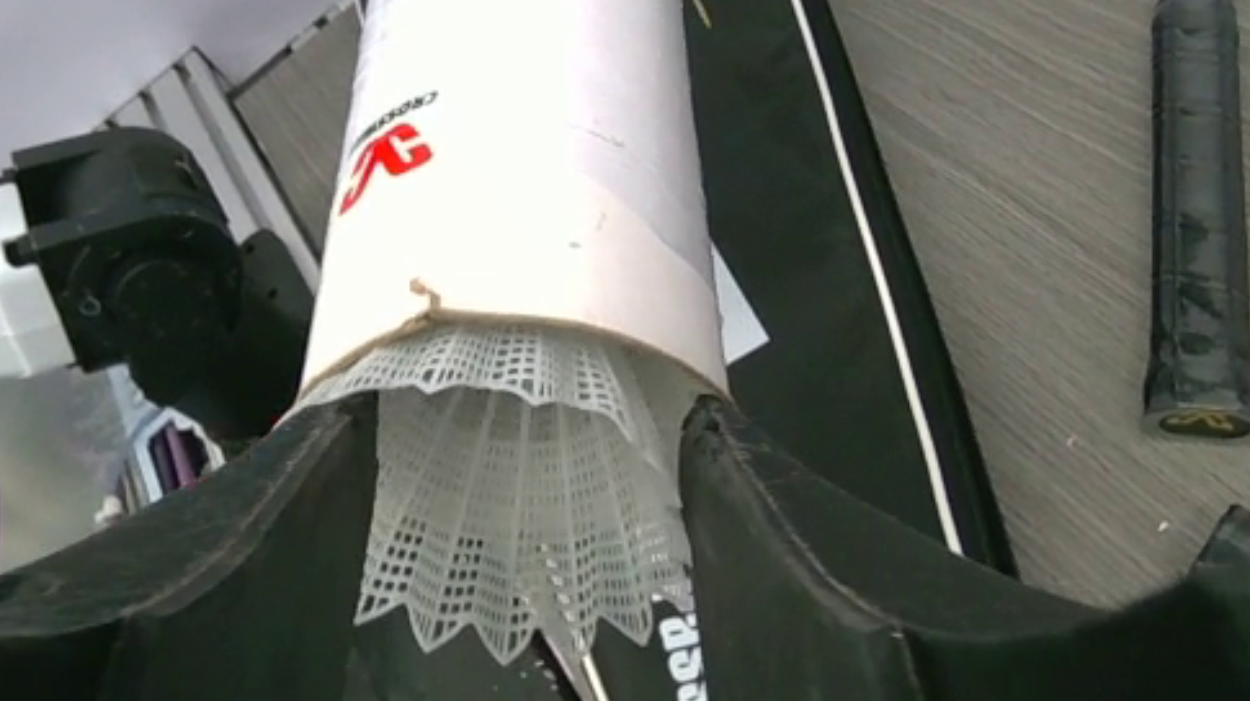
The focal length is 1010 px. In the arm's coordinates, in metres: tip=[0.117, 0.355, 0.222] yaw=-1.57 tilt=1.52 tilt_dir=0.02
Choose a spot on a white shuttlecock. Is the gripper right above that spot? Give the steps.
White shuttlecock: pixel (519, 516)
Spot straight below the gripper: (523, 417)
Offset right in the image ≈ -0.011 m
Offset up in the image ≈ -0.005 m
Image right, in the arm's axes = (cos(yaw), sin(yaw)) = (cos(-1.57), sin(-1.57)) = (0.001, -1.000)
Image up, in the arm's axes = (-sin(yaw), cos(yaw)) = (1.000, 0.001)
Move = offset right × image right + offset up × image up = -0.011 × (0.001, -1.000) + (-0.005) × (1.000, 0.001) = (-0.005, 0.011) m
New position = tip + move = (0.117, 0.355) + (-0.005, 0.011) = (0.112, 0.366) m
Distance to move = √((-0.005)² + 0.011²) = 0.012 m
Lined up (within 0.02 m)? 0.012 < 0.02, so yes
